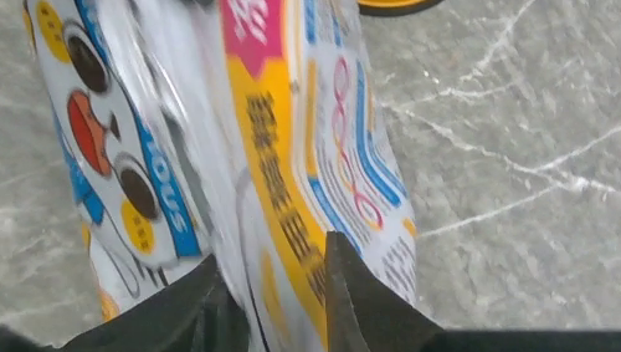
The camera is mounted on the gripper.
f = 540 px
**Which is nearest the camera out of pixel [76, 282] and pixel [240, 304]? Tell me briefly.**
Pixel [240, 304] is nearer.

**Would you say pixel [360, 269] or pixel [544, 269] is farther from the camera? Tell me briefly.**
Pixel [544, 269] is further.

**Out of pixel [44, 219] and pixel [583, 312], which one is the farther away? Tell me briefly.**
pixel [583, 312]

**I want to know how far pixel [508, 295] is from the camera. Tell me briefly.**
0.457 meters, roughly.

